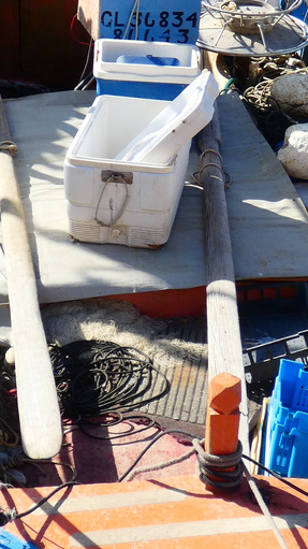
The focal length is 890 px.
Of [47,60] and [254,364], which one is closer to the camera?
[254,364]

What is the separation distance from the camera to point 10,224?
4749mm

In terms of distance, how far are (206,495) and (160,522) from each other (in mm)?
201

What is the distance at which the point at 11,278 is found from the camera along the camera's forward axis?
4.38m

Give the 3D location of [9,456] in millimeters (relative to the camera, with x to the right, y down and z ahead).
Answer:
(-613, 767, 3786)

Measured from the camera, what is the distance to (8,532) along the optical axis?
10.2ft

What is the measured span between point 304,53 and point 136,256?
3317mm

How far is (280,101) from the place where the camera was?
6.15 metres

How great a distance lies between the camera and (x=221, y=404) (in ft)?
9.53

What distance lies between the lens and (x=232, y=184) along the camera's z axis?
541 centimetres

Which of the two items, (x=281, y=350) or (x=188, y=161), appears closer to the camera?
(x=281, y=350)

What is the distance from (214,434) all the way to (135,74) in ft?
9.53

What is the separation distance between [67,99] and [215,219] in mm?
1867

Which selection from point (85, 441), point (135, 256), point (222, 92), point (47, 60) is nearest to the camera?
point (85, 441)

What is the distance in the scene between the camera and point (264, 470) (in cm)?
340

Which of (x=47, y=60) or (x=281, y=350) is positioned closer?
(x=281, y=350)

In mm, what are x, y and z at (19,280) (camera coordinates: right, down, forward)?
(-655, 31, 4364)

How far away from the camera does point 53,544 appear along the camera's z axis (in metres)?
3.08

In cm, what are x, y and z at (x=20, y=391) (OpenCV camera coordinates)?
(-54, 48, 363)

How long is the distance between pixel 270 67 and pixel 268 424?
11.9 ft

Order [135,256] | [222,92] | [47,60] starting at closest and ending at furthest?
[135,256] → [222,92] → [47,60]

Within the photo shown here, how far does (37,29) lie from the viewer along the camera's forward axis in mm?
8321

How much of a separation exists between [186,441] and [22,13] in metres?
5.43
